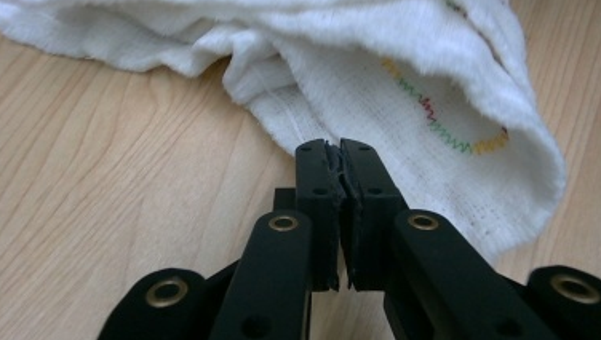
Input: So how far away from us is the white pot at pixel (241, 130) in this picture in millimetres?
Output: No white pot in view.
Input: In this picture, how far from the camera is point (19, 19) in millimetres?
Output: 138
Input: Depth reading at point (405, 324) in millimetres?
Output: 66
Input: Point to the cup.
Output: Not in frame.
